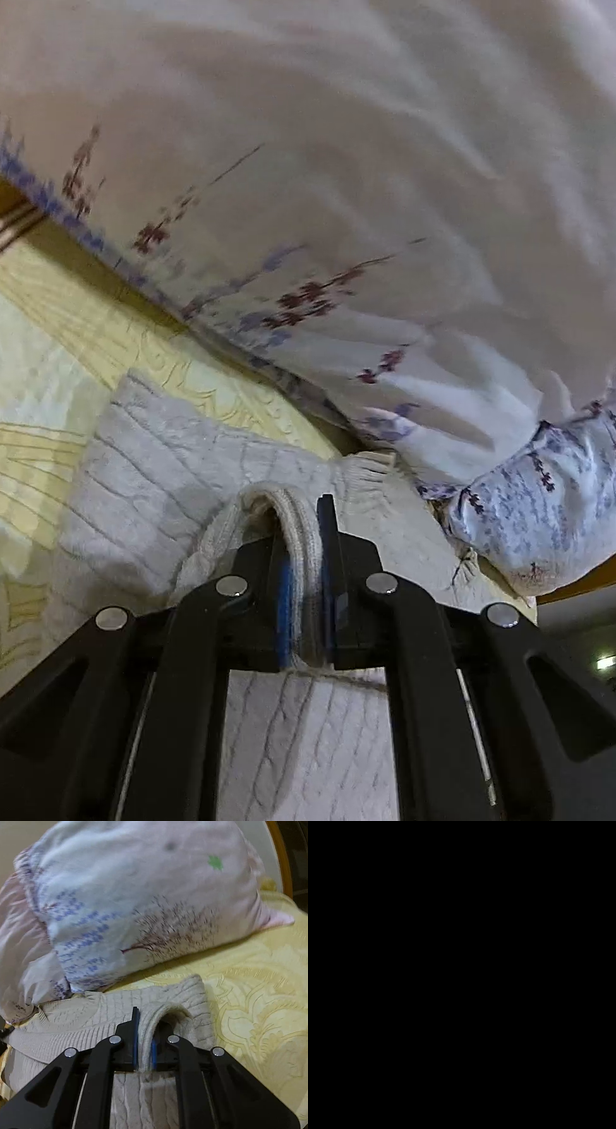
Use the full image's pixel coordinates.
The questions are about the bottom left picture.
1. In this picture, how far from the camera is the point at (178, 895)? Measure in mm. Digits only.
154
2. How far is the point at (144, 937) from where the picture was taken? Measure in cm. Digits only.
18.7
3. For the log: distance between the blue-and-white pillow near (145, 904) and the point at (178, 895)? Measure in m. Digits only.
0.041
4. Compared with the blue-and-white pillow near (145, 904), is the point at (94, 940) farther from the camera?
yes
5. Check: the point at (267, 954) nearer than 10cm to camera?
no
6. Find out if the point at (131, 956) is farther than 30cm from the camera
no
